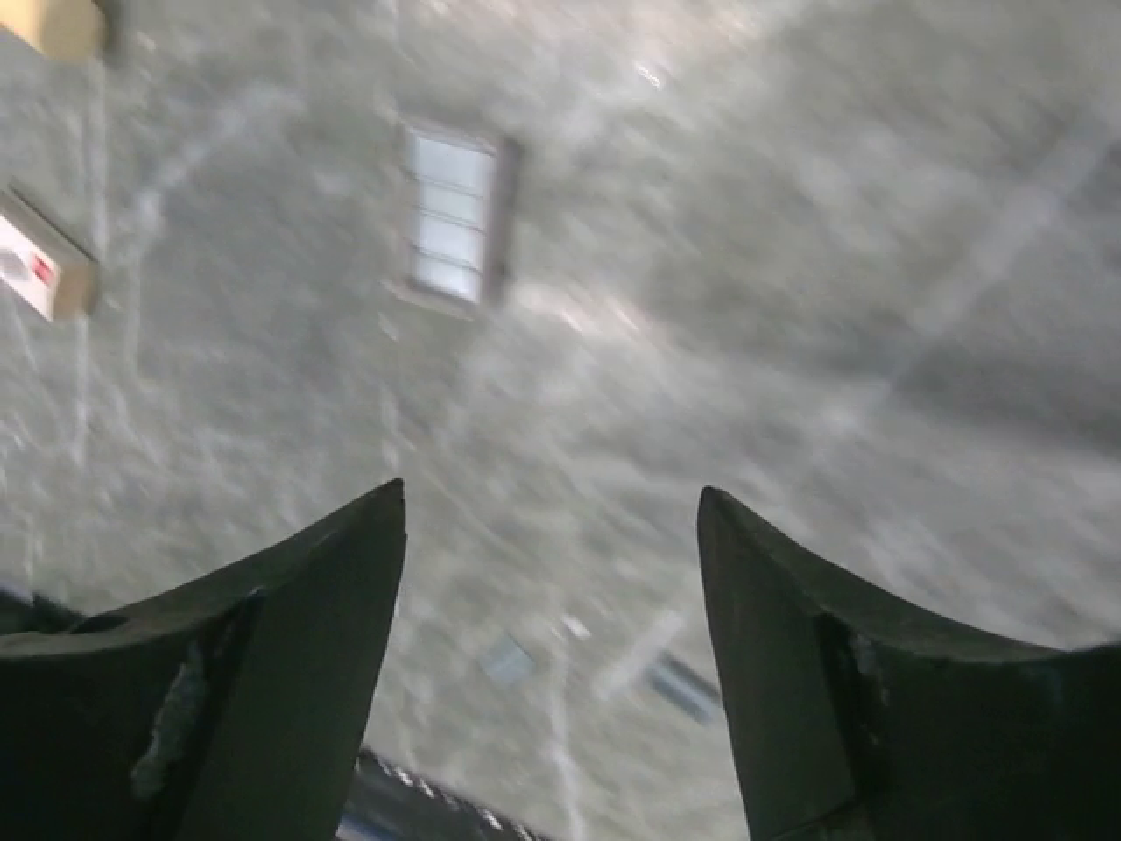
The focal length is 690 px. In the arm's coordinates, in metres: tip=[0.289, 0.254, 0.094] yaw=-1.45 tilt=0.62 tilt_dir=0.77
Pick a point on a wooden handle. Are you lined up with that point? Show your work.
Wooden handle: at (63, 30)
Where the gripper would land if it went straight down: (660, 384)
Error right in the image ≈ -0.207 m
Error up in the image ≈ 0.107 m
Image right, in the arm's axes = (cos(yaw), sin(yaw)) = (cos(-1.45), sin(-1.45)) = (0.121, -0.993)
Image up, in the arm's axes = (-sin(yaw), cos(yaw)) = (0.993, 0.121)
Move = error right × image right + error up × image up = -0.207 × (0.121, -0.993) + 0.107 × (0.993, 0.121) = (0.081, 0.218) m
Goal = tip + move = (0.289, 0.254) + (0.081, 0.218) = (0.370, 0.472) m
Length of the move = √(0.081² + 0.218²) = 0.233 m
Lined up (within 0.02 m)? 0.233 ≥ 0.02, so no
